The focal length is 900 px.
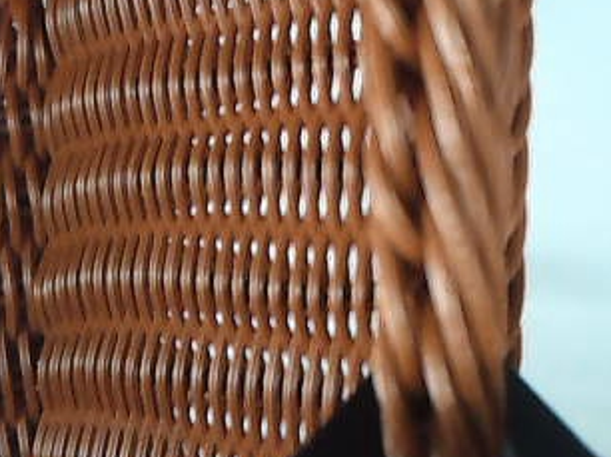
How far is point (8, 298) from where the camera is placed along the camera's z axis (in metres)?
0.270

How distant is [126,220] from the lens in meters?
0.245

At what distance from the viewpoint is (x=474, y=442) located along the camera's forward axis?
0.097 meters

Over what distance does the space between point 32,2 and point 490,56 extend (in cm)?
20.5

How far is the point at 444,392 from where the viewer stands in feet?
0.315

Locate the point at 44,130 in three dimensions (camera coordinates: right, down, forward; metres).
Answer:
(-0.073, -0.028, 0.271)

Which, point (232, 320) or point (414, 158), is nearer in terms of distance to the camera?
point (414, 158)

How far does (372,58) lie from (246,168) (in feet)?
0.388

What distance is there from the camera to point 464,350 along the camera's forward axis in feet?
0.316

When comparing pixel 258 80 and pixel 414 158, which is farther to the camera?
pixel 258 80

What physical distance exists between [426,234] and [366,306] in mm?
90

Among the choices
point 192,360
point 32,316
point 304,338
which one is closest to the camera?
point 304,338

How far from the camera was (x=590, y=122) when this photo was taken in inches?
12.19

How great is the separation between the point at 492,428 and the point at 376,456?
0.043ft

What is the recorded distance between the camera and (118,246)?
246mm

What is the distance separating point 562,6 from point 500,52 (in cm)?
25.1

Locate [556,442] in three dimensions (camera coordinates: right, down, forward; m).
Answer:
(0.027, 0.024, 0.097)

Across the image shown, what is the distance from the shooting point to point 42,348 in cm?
27.0

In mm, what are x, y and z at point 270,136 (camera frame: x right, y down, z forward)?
(-8, -21, 213)

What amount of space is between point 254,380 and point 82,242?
0.075 m

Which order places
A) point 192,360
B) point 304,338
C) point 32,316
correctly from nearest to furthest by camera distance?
1. point 304,338
2. point 192,360
3. point 32,316

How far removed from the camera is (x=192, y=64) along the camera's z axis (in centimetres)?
23.1

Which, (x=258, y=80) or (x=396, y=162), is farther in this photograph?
(x=258, y=80)
